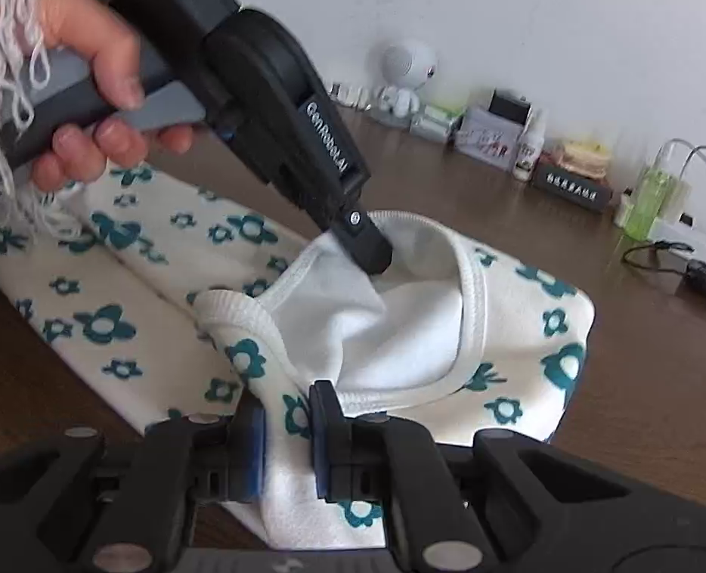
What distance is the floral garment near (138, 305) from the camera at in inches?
About 9.1 inches.

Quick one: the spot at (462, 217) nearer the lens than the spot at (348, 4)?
Yes.

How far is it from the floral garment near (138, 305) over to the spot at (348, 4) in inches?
roughly 29.0 inches

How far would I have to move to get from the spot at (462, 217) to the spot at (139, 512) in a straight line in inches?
It comes to 17.9 inches.

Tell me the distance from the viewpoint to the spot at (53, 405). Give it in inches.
7.0 inches from the camera.

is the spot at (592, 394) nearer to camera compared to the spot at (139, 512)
No.

